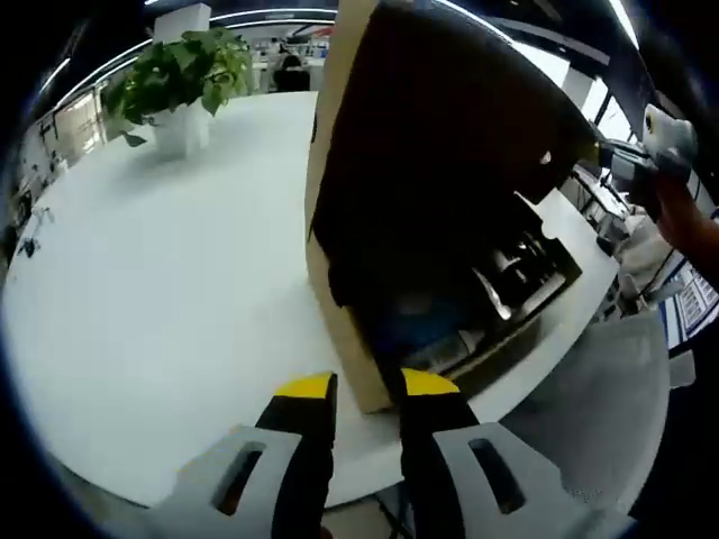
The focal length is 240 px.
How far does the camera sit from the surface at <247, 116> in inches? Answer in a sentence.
Relative to the camera, the surface at <247, 116> sits at a depth of 21.4 inches.
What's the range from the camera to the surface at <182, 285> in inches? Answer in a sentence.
Along the camera's viewing axis, the surface at <182, 285> is 8.1 inches out.
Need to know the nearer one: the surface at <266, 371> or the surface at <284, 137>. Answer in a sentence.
Of the surface at <266, 371> and the surface at <284, 137>, nearest the camera position is the surface at <266, 371>.
